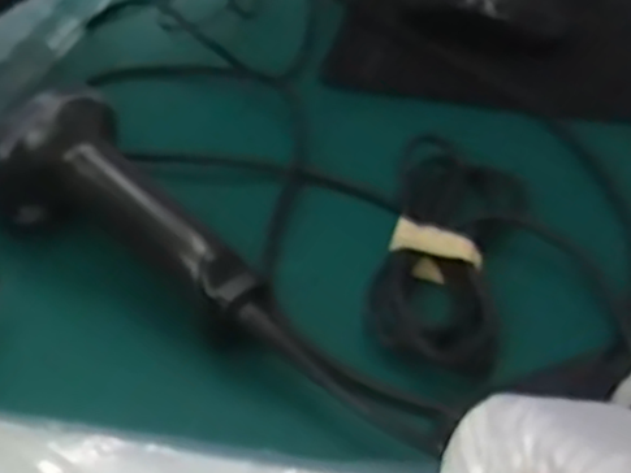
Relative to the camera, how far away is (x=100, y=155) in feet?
1.32

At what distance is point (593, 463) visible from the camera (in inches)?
8.39

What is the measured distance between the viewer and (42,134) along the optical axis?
0.41 m

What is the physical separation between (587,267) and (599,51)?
200 millimetres

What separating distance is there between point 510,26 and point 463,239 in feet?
0.68

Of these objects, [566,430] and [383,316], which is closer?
[566,430]

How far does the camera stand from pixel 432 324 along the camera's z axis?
37.3cm

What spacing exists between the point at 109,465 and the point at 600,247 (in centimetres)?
24.8

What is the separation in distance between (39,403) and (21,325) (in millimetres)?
42

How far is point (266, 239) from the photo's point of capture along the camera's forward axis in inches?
17.52

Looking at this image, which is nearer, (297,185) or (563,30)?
(297,185)

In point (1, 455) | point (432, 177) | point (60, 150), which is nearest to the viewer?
point (1, 455)

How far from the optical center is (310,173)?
476mm

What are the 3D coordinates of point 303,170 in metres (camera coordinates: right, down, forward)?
(-0.006, -0.036, 0.477)

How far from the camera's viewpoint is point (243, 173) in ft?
1.57

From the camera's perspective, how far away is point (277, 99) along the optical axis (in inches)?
20.15

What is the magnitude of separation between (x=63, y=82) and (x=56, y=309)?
0.663ft

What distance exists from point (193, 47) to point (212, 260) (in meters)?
0.23

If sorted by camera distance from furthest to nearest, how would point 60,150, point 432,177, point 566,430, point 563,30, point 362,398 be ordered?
point 563,30
point 432,177
point 60,150
point 362,398
point 566,430

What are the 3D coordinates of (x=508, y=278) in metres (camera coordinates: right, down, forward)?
(0.090, 0.020, 0.409)

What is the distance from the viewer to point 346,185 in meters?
0.47

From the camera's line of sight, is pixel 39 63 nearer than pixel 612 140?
No

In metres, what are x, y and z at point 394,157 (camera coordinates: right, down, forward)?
(0.043, -0.042, 0.470)
